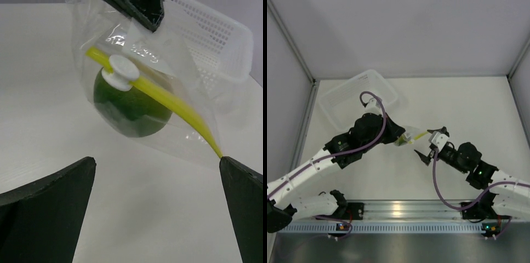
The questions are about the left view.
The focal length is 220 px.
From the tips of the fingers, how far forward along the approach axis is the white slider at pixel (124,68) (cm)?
roughly 1.3 cm
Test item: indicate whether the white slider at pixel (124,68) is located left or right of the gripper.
left
